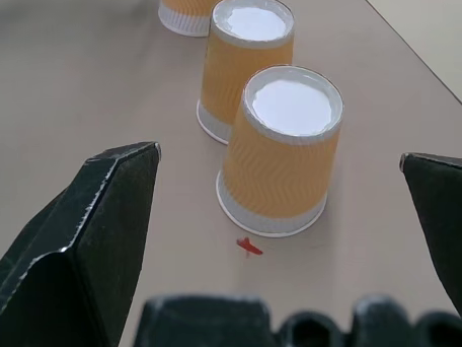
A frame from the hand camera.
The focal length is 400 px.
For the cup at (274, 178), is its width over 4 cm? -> Yes
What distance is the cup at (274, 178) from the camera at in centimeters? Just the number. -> 21.2
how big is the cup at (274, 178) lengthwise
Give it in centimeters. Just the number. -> 10.3
